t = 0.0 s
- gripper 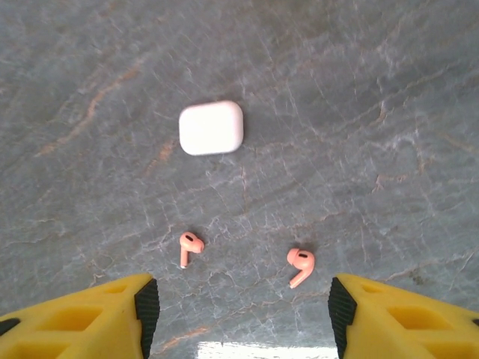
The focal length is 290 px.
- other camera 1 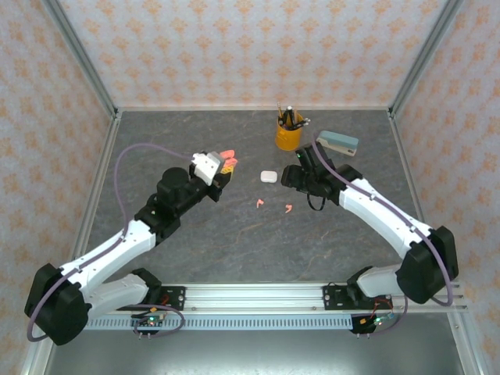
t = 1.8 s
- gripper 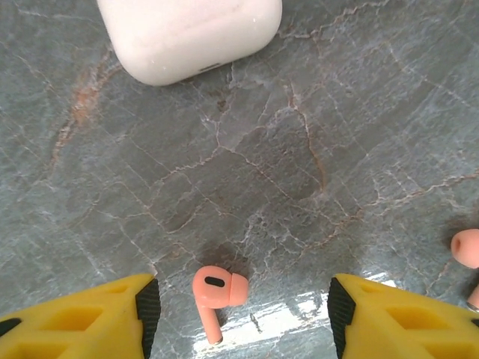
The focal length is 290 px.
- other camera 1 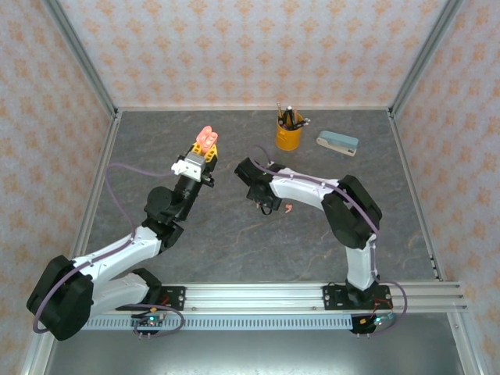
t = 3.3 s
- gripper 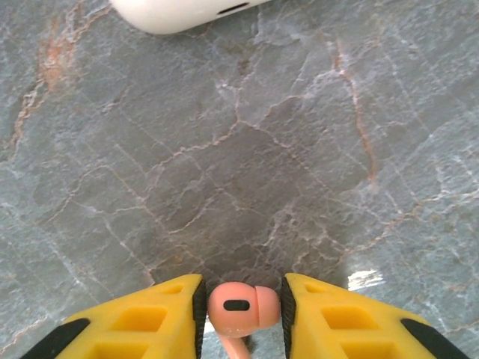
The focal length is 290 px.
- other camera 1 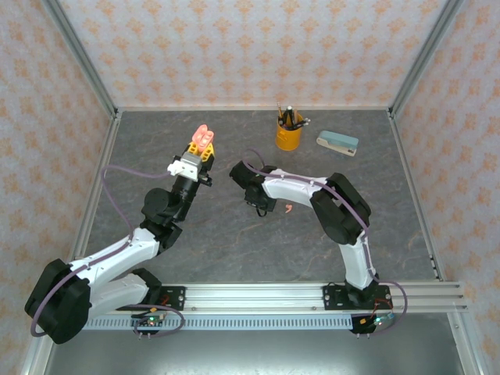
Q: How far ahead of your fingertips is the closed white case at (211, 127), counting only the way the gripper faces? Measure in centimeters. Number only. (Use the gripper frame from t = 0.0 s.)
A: 17.4
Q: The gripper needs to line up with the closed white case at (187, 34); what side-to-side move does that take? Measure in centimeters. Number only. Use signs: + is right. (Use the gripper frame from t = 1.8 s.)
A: -1.8
